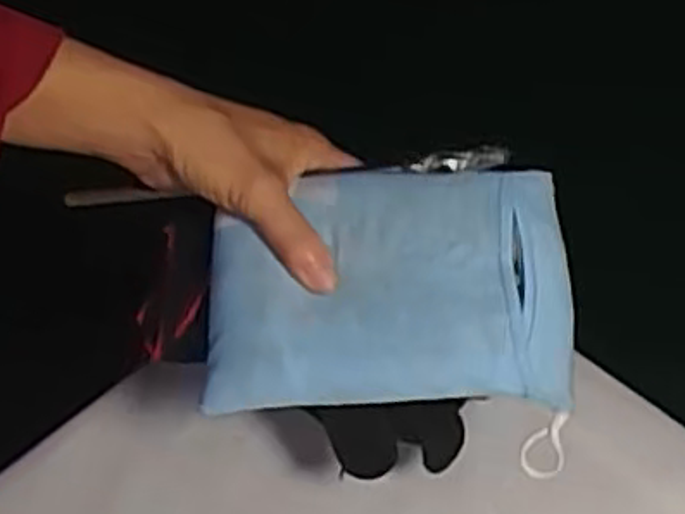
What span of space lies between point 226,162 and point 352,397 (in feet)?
0.387

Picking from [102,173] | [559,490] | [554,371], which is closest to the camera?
[554,371]

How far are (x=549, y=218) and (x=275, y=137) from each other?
0.131 meters

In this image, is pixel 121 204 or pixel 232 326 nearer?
pixel 232 326

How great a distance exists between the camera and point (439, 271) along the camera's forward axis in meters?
0.446

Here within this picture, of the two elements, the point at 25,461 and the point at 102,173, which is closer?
the point at 102,173

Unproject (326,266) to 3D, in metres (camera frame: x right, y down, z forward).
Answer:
(-0.007, 0.004, 0.453)

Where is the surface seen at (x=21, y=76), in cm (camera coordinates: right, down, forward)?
(-13.4, -7.5, 43.7)

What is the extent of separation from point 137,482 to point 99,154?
8.10 inches

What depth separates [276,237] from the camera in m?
0.455

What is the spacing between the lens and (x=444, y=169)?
0.481m

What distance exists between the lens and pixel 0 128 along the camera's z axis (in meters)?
0.447

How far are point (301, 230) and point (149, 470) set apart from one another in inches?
8.22

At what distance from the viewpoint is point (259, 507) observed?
567mm

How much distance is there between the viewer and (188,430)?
60.1cm

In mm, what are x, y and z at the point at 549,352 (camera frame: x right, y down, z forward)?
(88, 41, 425)

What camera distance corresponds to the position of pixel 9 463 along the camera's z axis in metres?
0.586

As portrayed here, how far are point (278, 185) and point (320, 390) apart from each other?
9.4 cm

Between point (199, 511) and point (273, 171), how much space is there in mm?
215

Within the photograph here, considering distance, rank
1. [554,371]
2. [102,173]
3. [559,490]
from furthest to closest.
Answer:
[559,490] → [102,173] → [554,371]

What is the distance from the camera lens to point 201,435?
59.7cm

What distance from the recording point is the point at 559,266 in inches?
17.65
